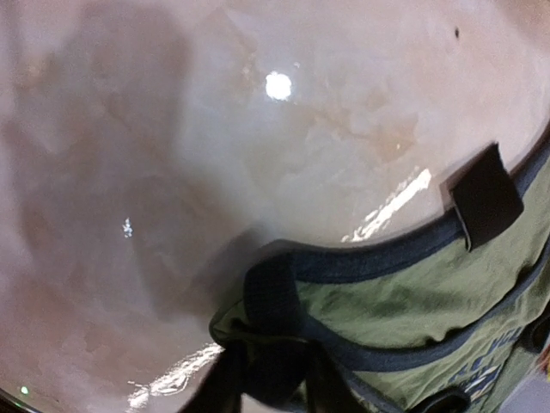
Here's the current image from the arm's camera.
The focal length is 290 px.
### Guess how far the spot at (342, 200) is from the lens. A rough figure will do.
10cm.

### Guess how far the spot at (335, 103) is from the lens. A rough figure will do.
8cm.

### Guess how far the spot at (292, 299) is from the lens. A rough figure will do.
9cm.

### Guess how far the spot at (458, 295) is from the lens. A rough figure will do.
13cm.

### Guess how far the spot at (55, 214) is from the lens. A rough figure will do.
7cm.

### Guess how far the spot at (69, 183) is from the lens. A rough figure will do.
7cm.

